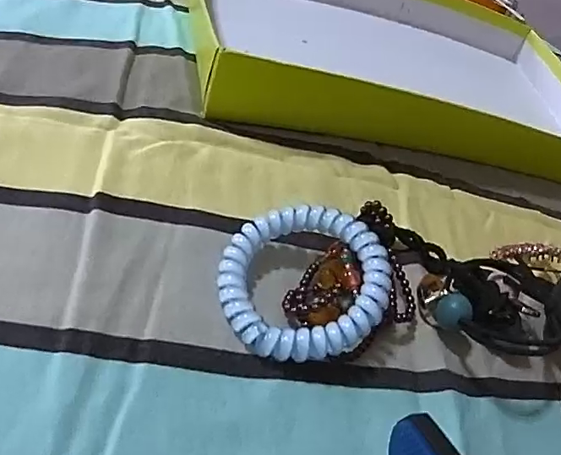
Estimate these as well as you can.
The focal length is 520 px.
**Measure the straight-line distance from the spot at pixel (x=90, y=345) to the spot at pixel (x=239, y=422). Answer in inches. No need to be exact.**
approx. 2 inches

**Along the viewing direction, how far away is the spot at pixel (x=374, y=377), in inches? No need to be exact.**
approx. 6 inches

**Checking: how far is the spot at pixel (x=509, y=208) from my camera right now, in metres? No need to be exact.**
approx. 0.25 metres

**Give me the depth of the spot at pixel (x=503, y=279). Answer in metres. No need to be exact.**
approx. 0.19 metres

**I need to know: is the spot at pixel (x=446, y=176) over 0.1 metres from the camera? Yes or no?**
yes

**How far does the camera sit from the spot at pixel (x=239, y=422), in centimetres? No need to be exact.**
approx. 14 centimetres

